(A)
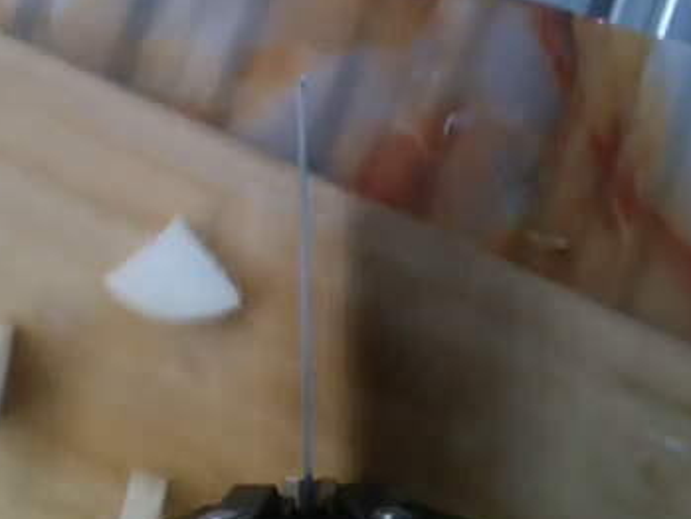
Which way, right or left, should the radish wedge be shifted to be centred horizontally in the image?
right
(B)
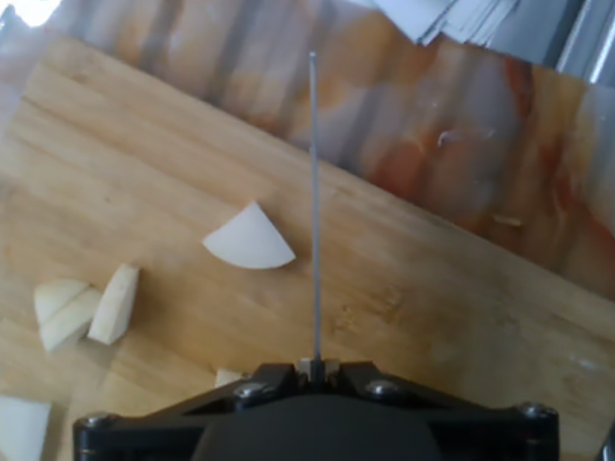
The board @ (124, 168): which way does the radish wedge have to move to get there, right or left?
left
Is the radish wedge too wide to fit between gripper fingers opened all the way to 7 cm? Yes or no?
No.
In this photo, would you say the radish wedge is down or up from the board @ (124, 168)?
down
